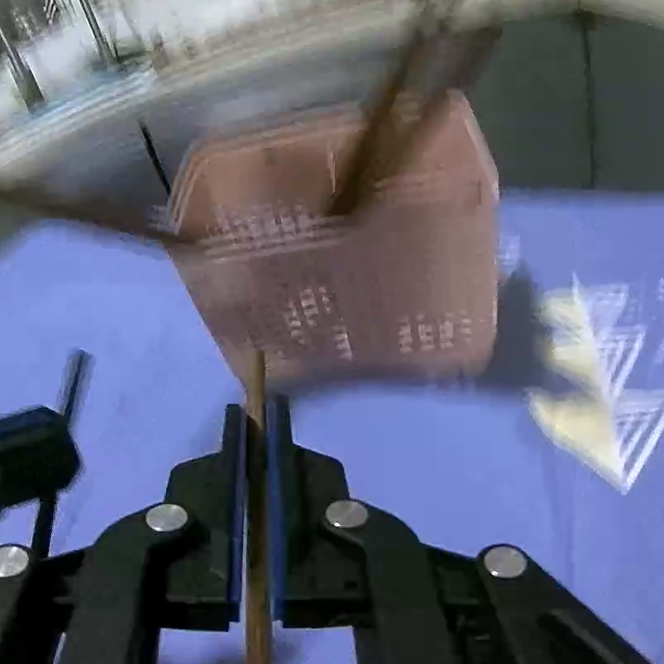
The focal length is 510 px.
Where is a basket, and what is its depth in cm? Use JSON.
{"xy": [382, 290], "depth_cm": 25.0}
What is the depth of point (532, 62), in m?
0.686
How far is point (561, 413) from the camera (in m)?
0.218
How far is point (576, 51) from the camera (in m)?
0.673
